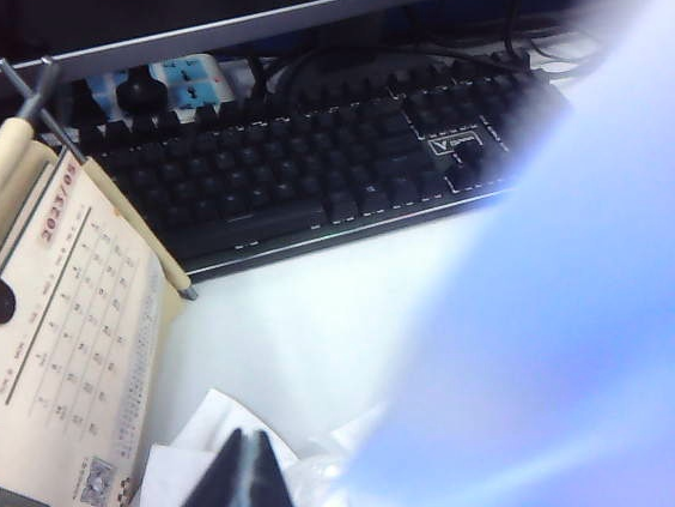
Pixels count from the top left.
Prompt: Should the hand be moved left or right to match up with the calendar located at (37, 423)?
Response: For the calendar located at (37, 423), it's left.

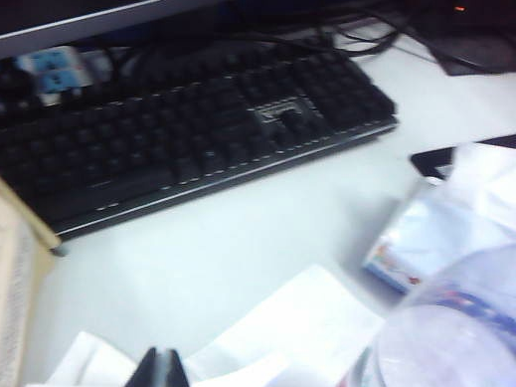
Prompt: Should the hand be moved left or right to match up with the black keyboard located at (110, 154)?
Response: For the black keyboard located at (110, 154), it's left.

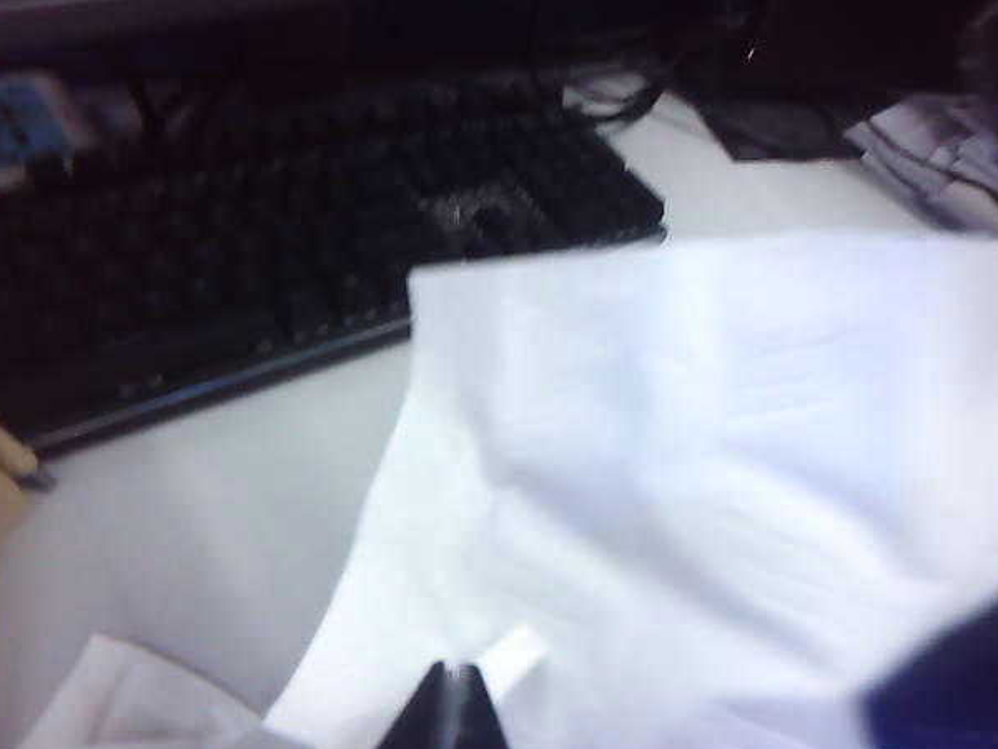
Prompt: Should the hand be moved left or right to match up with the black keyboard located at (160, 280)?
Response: For the black keyboard located at (160, 280), it's left.

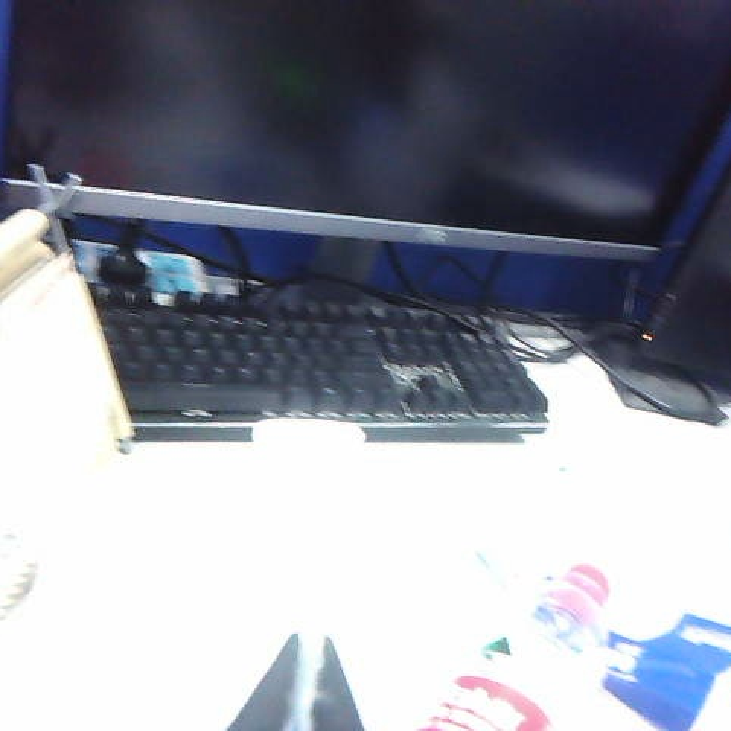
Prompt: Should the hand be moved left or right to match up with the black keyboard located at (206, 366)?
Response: For the black keyboard located at (206, 366), it's left.

